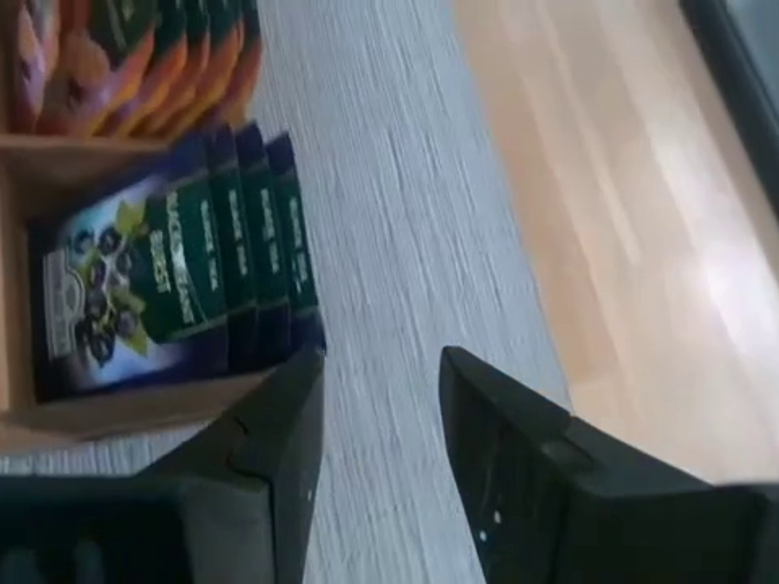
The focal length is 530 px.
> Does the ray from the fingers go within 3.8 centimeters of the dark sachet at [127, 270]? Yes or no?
No
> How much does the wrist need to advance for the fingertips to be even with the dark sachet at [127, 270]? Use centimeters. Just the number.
3.9
